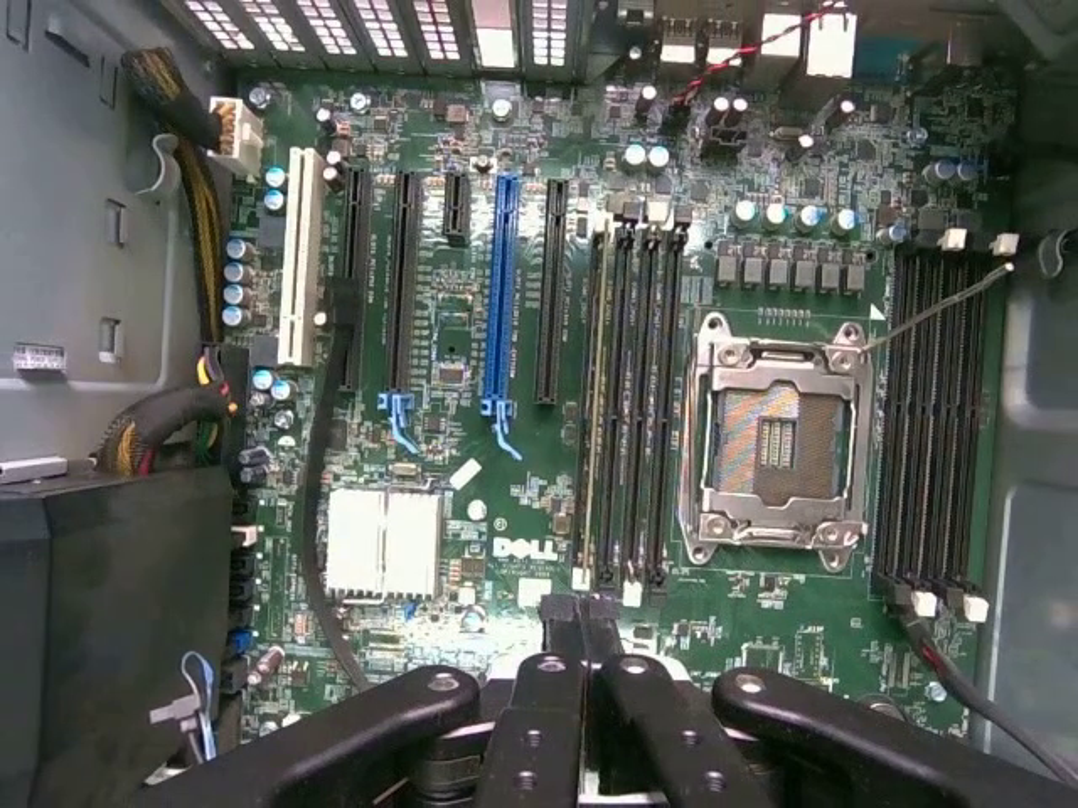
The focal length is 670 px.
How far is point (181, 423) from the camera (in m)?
0.21
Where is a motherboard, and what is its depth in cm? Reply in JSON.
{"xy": [615, 391], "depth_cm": 27.0}
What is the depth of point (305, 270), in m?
0.26
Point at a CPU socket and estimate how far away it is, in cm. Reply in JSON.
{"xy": [777, 425], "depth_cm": 27.1}
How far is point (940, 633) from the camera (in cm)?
27.5
